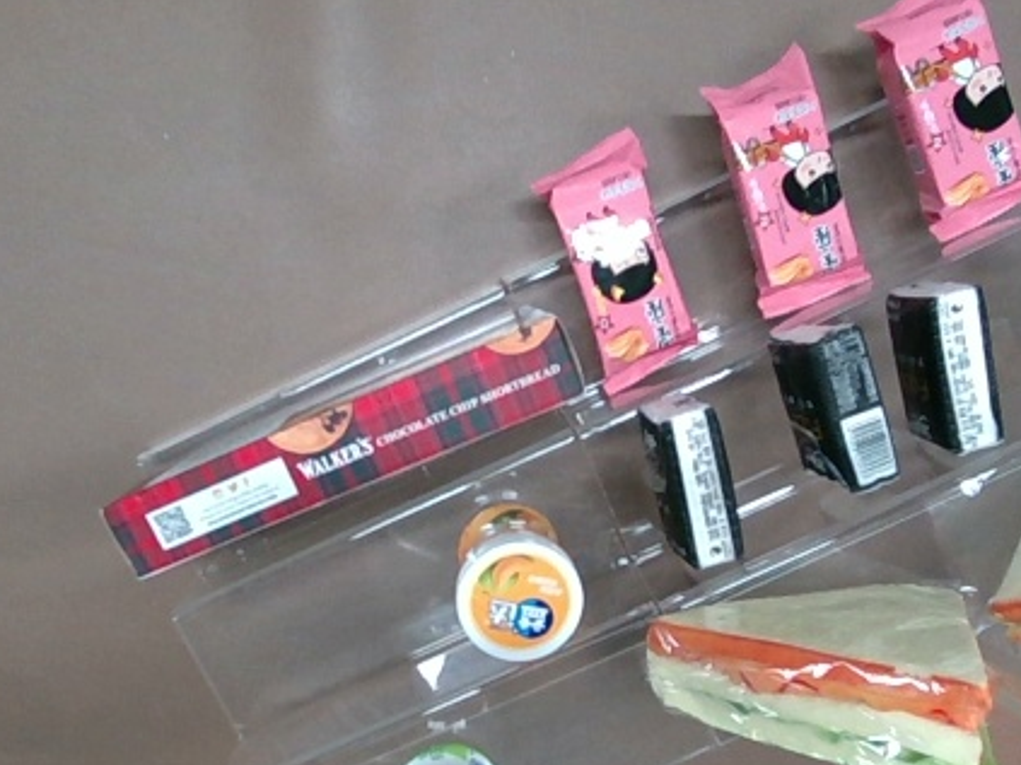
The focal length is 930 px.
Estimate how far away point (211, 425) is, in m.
0.55
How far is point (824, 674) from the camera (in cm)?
35.9
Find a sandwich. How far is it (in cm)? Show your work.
Pixel: (865, 679)
Edges: (660, 699), (990, 699)
Span in the image = 990 - 660 = 330 px
Physical span ≈ 13.5 cm
Distance from the camera = focal length · physical span / span in the image = 930 · 13.5 / 330 = 38.0 cm
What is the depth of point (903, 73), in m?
0.46
